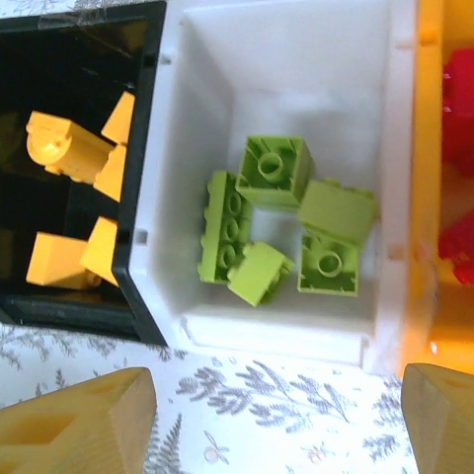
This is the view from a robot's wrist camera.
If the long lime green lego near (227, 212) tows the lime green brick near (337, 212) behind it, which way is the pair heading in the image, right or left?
Left.
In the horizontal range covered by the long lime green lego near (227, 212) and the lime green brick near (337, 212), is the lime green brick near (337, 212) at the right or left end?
Right.
